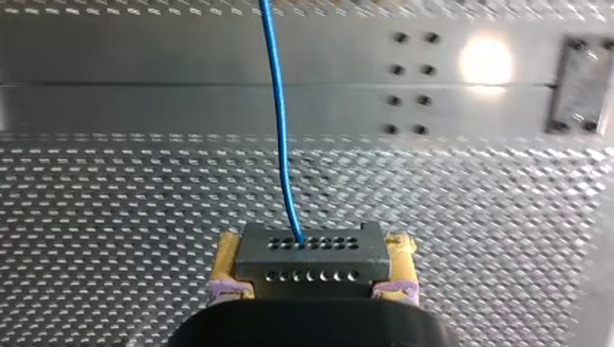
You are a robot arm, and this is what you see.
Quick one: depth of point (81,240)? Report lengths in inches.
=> 19.4 inches
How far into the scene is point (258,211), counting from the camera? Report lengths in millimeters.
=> 483 millimeters
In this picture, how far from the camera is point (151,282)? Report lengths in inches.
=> 20.1 inches
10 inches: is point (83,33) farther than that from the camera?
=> yes
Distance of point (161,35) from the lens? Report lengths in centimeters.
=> 42.4 centimeters
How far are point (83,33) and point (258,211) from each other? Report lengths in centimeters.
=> 24.7 centimeters
